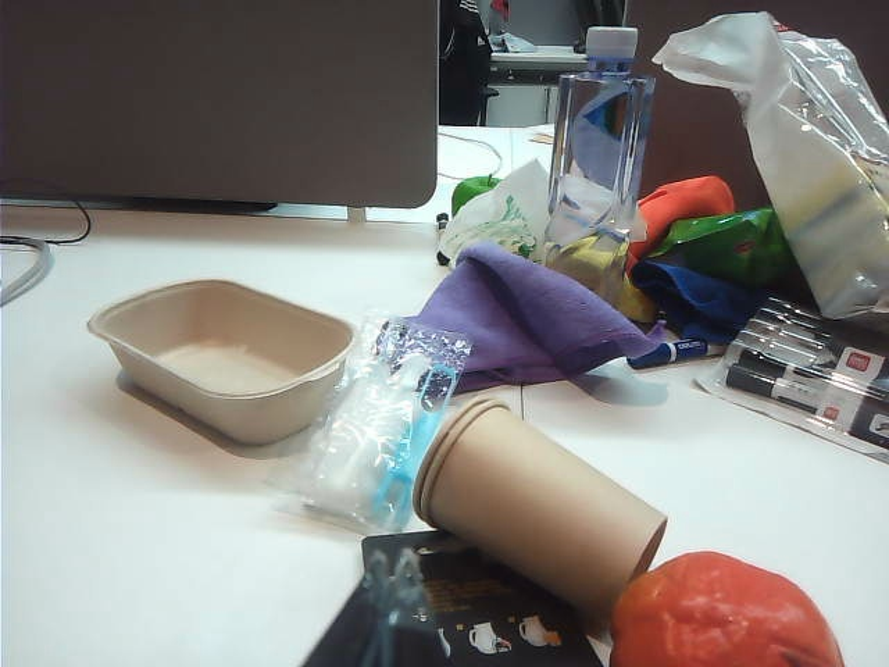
If the end effector travels 28 cm straight along where it's pointed, does it stop short of the dark card at pixel 471,627? (yes/no)
no
Sideways adjustment for the beige tray at pixel 222,356?
17 cm to the left
To line the hand up with the dark card at pixel 471,627, how far left or right, and how far up or down?
1 cm to the right, 16 cm down
How far apart sideways are the gripper tips and the tipped paper cup at pixel 534,502, and in what direction?
4 cm to the right
Give me the depth of the tipped paper cup at pixel 534,502.
27 cm
